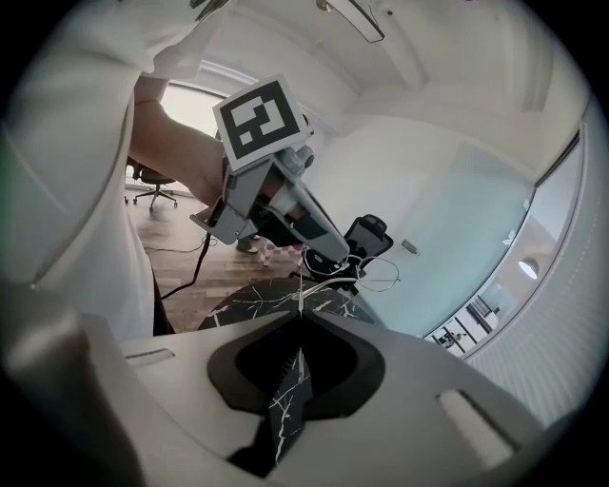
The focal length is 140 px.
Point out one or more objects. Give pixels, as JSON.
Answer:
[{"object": "glasses", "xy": [378, 276]}]

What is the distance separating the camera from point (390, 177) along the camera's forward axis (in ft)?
5.062

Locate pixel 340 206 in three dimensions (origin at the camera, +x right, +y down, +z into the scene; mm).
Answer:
(568, -523, 2143)

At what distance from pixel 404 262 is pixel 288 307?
143.8cm

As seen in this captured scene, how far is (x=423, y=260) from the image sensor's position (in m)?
1.216

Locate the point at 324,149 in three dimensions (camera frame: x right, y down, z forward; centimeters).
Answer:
(40.4, -178.1, 252.2)

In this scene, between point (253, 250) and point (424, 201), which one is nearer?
point (424, 201)

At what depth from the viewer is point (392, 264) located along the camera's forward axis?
1.440 meters

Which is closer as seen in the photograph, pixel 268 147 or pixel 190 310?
pixel 268 147

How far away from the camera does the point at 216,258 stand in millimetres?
1464

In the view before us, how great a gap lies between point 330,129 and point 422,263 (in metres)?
2.531

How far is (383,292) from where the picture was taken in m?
1.522

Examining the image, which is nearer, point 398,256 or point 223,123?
point 223,123

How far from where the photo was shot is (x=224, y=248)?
1624mm

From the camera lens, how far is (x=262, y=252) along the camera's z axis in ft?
5.761

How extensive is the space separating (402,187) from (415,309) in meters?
1.371

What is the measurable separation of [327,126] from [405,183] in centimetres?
165.9

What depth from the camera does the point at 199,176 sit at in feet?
0.378
